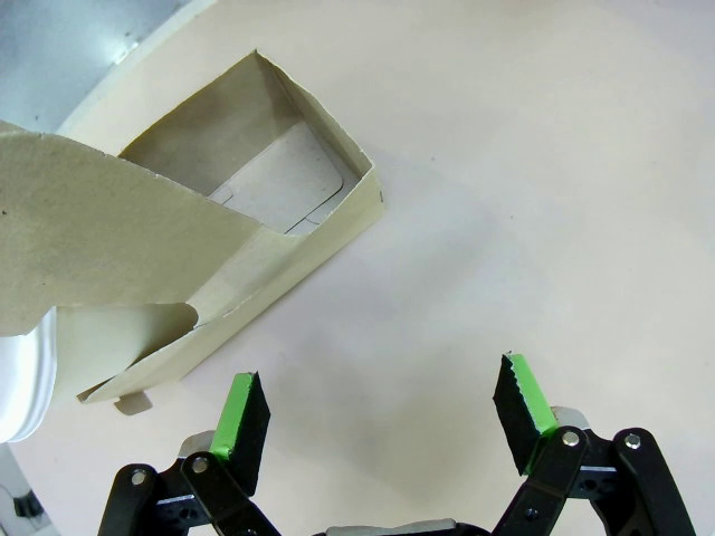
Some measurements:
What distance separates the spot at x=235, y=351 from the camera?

about 25.0 cm

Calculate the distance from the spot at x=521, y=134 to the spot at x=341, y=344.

about 17.3 cm

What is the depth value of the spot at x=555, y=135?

about 22.9 cm

